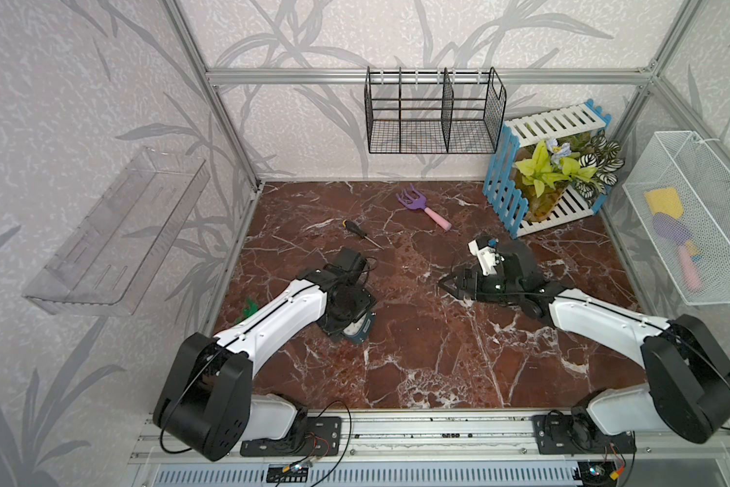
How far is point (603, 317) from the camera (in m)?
0.543
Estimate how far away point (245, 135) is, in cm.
111.9
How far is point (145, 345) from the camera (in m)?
0.776
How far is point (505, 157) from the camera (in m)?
1.003
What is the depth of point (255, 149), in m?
1.168
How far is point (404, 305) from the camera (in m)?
0.947
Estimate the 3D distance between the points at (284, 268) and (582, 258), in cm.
85.3
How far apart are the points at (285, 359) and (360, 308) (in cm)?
24.9
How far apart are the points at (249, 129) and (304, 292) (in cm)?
73.1
